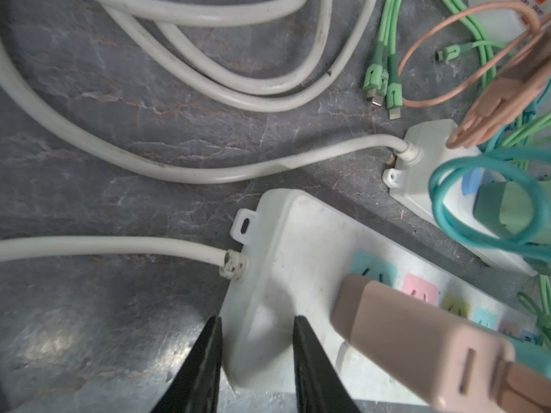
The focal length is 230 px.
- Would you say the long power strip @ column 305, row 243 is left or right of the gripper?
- right
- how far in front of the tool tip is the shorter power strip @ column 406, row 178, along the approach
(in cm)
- about 8.0 cm
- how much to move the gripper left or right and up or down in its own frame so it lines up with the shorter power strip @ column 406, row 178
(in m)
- right 0.101 m, then up 0.031 m
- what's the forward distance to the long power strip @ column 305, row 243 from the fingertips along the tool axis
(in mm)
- about 17 mm
